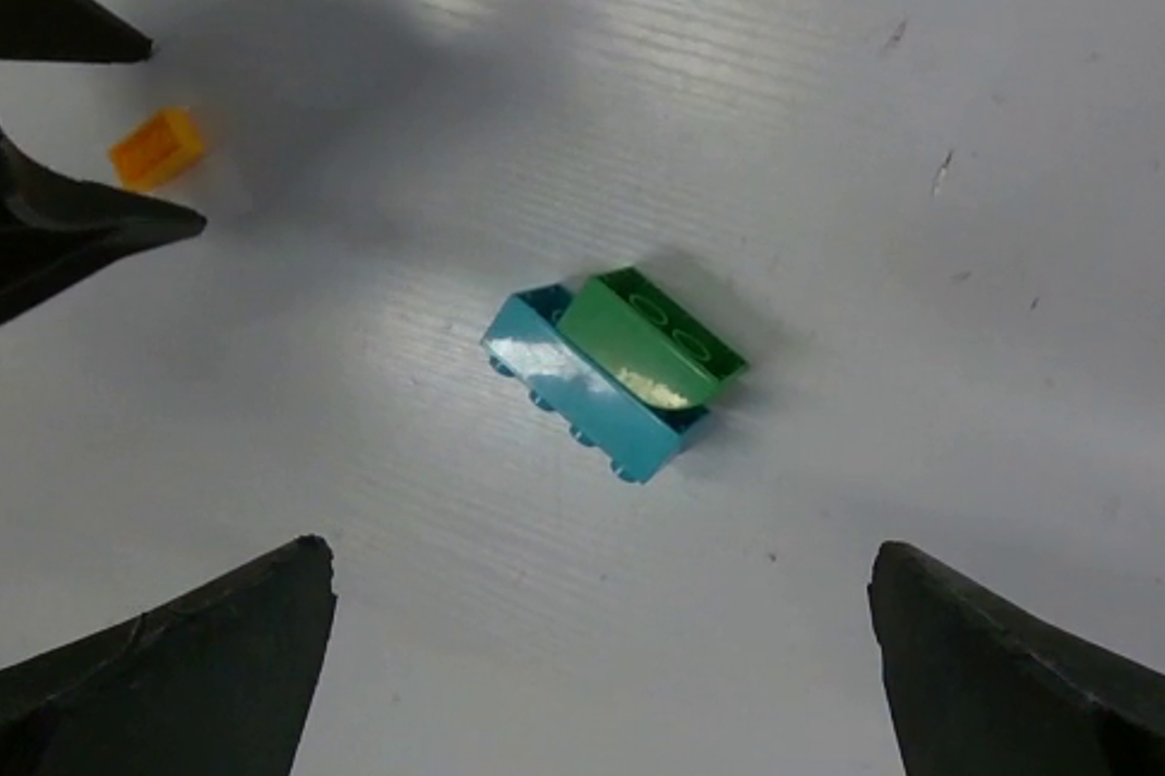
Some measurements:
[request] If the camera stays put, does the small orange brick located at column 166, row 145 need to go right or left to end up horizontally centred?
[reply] Right
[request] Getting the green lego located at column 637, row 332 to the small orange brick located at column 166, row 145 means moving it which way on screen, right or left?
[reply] Left
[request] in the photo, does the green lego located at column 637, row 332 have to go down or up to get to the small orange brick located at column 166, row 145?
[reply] Up
